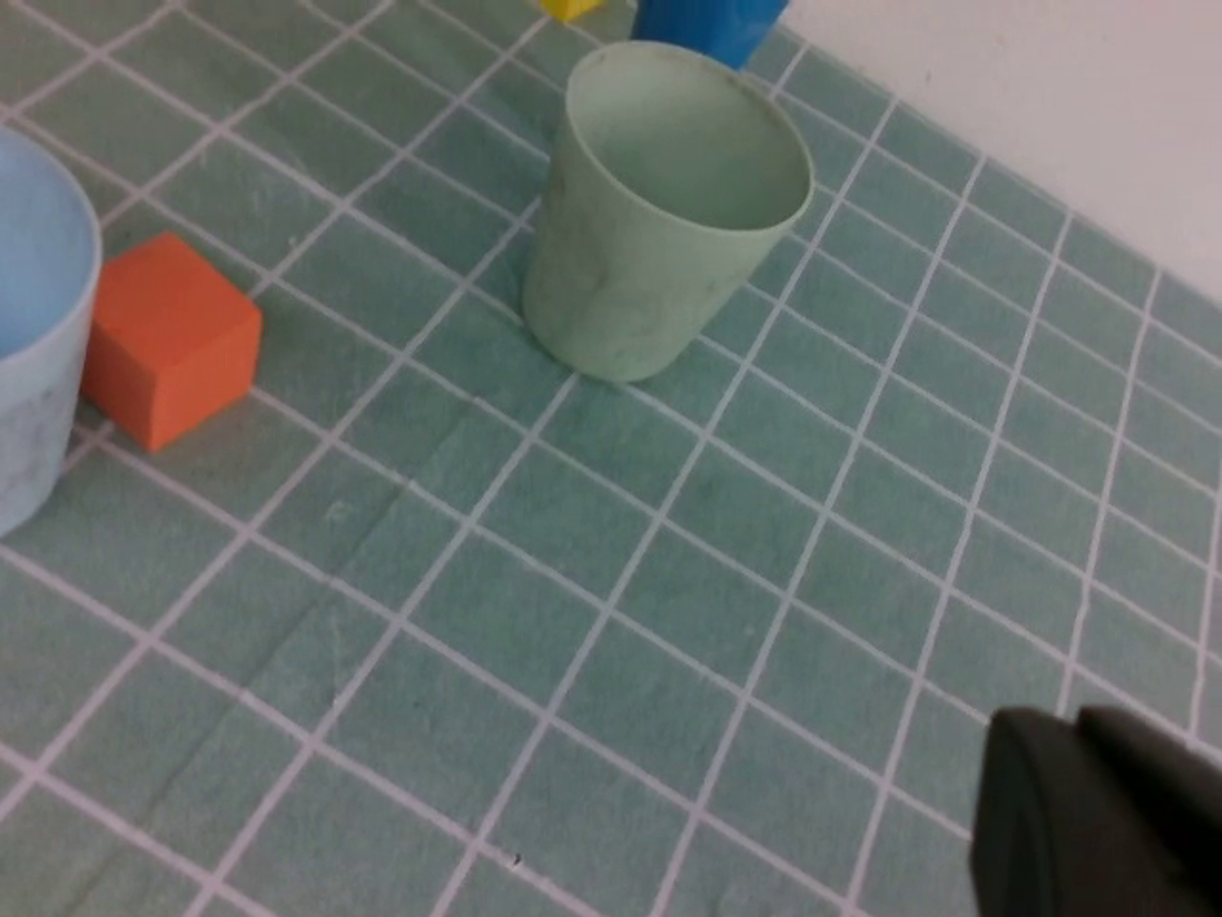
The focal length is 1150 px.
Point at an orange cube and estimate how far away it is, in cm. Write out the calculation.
Position in the image: (172, 354)
Edge pixels: (102, 409), (222, 276)
Span in pixels = √((222 − 102)² + (409 − 276)²) = 179 px
Actual span ≈ 4.9 cm
Distance = focal length × actual span / span in pixels = 1150 × 4.9 / 179 = 31.5 cm
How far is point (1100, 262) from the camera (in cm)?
54.6
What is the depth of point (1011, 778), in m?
0.103
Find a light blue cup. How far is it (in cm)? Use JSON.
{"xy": [48, 220], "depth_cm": 26.6}
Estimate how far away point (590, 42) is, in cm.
50.0
